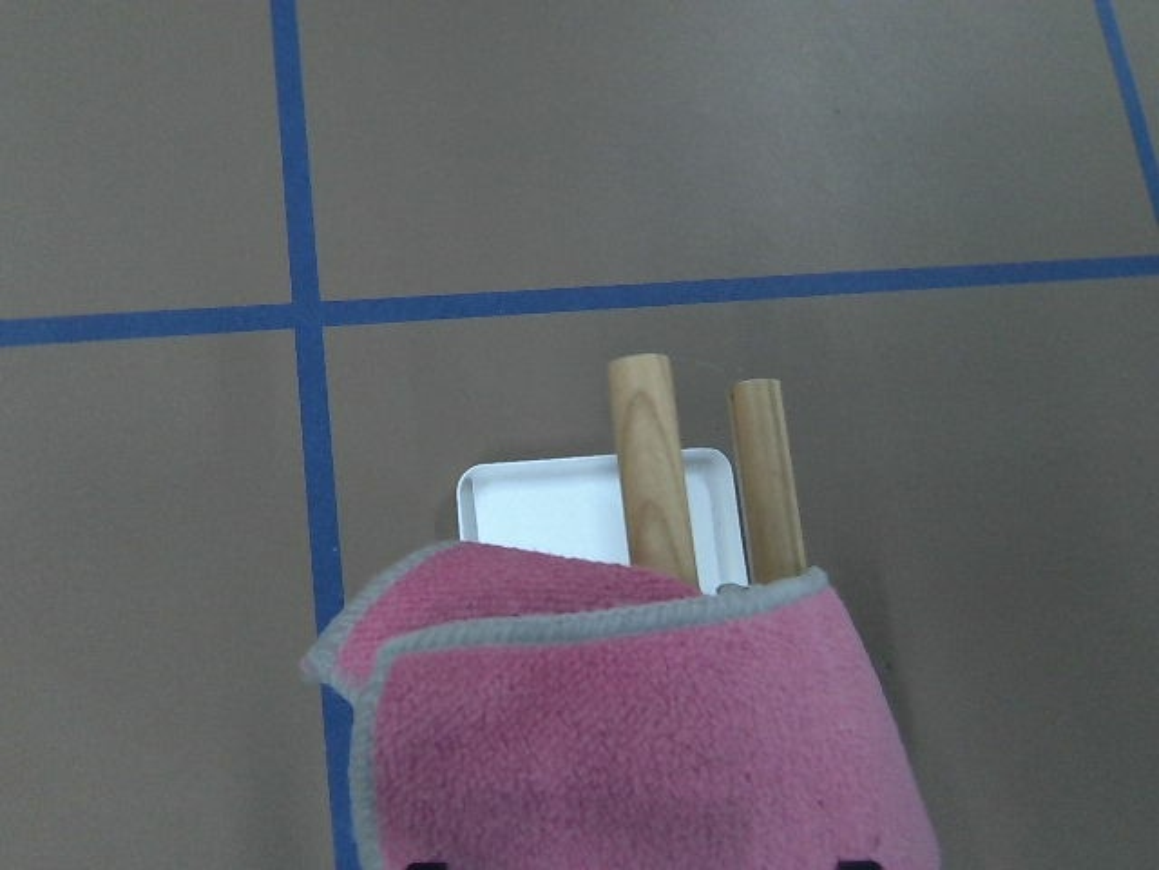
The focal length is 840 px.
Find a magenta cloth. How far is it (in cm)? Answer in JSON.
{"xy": [565, 715], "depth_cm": 15.2}
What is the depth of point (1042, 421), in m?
0.367
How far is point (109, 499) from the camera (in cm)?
29.1
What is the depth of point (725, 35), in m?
0.377
